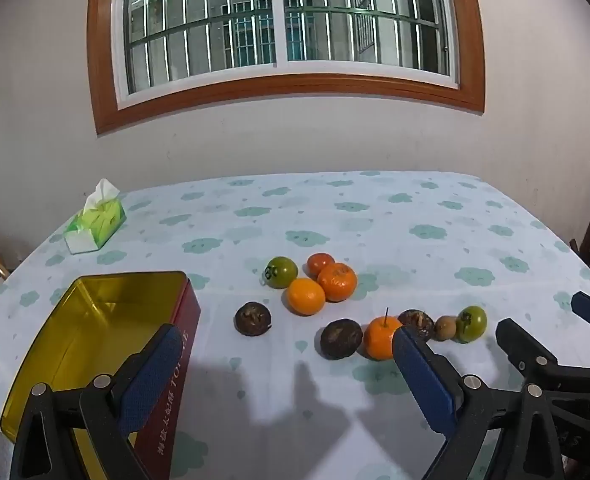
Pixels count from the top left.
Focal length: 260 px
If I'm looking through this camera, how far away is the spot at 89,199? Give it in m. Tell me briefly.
0.420 m, roughly.
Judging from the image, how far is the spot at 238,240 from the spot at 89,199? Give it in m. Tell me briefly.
Somewhere around 0.352 m.
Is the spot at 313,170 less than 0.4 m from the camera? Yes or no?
no
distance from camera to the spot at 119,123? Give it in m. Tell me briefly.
Close to 0.766 m.
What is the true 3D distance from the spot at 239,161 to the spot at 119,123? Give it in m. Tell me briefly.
About 0.530 m apart.
